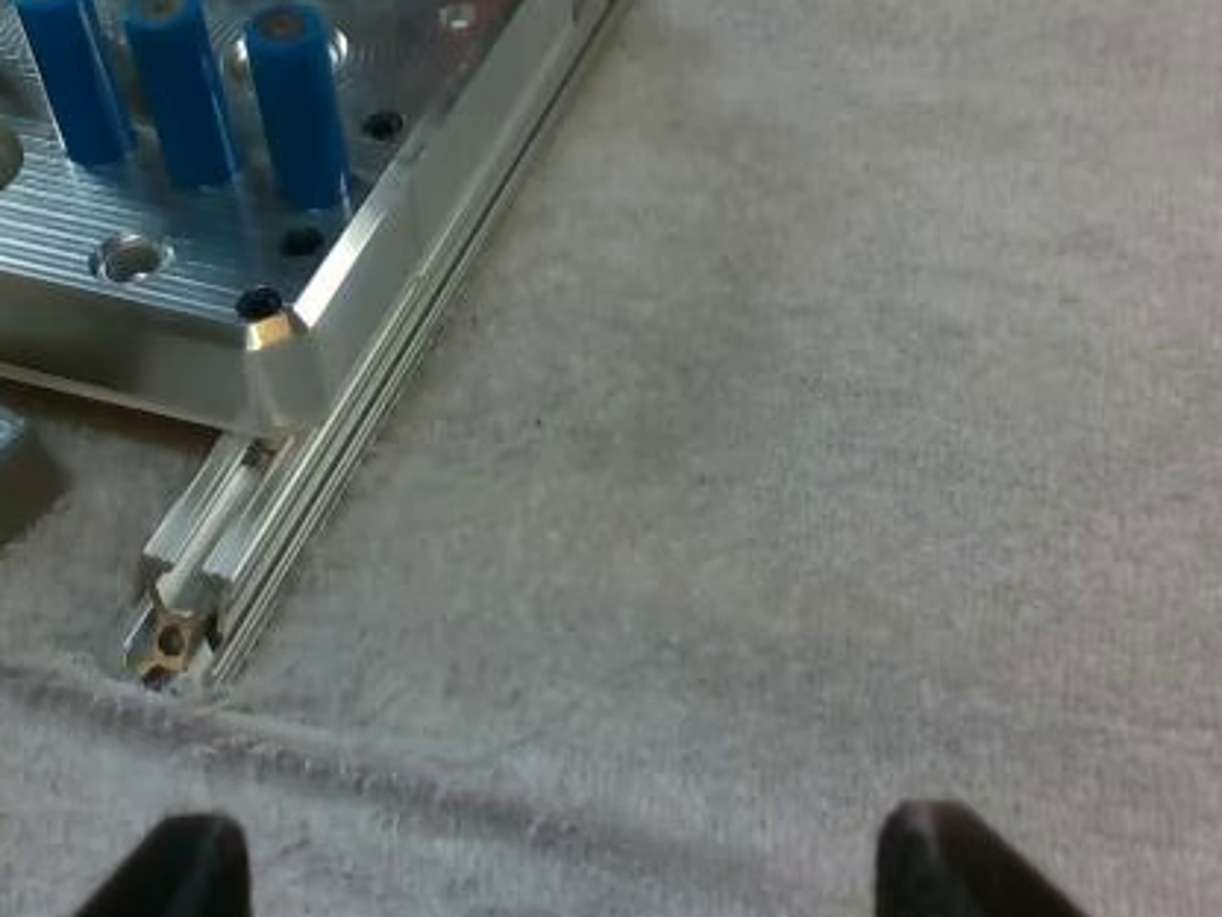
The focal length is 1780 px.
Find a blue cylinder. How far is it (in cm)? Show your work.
Pixel: (168, 42)
Edge pixels: (148, 94), (219, 76)
Apparent span = √((219 − 148)² + (94 − 76)²) = 73 px
True span ≈ 1.7 cm
Depth = focal length × true span ÷ apparent span = 1780 × 1.7 ÷ 73 = 41.5 cm
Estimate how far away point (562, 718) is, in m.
0.389
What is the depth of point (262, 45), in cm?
39.6
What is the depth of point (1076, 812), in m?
0.361
